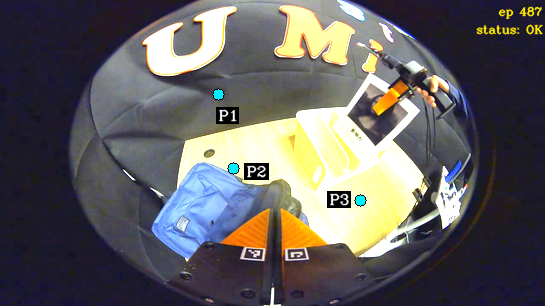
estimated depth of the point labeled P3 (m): 0.37
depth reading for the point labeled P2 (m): 0.49
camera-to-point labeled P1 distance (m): 0.42
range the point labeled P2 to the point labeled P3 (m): 0.48
